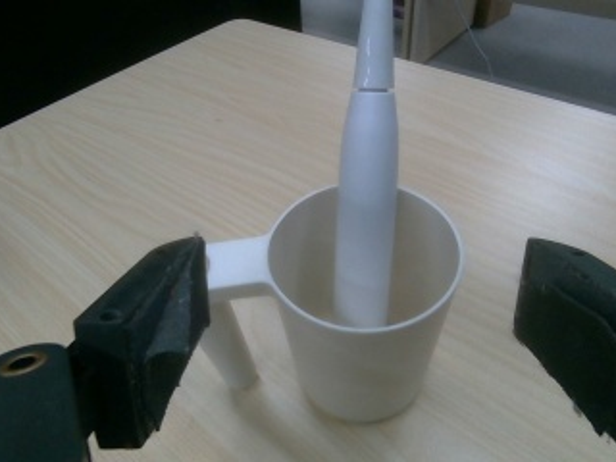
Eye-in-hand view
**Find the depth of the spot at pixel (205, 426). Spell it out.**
twenty-two centimetres

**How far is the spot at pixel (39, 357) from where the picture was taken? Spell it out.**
six centimetres

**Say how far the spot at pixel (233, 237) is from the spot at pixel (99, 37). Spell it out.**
sixty-eight centimetres

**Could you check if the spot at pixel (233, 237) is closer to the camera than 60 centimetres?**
yes

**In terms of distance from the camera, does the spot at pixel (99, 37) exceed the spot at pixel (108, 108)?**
yes

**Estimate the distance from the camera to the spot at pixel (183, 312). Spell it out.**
eight centimetres

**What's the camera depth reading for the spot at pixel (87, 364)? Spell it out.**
seven centimetres

